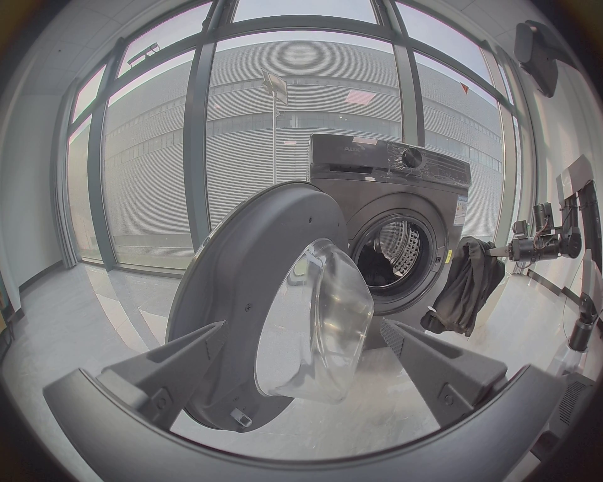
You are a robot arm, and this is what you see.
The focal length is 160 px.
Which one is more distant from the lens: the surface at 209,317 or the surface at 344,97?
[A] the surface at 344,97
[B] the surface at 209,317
[A] the surface at 344,97
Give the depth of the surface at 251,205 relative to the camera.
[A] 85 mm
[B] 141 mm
[B] 141 mm
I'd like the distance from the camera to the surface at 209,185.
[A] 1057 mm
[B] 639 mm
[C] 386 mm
[A] 1057 mm
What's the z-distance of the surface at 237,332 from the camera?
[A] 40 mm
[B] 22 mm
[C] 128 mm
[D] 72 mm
[C] 128 mm
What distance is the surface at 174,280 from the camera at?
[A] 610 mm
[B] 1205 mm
[B] 1205 mm
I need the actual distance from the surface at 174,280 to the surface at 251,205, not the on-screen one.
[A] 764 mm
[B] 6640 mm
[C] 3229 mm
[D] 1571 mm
[D] 1571 mm
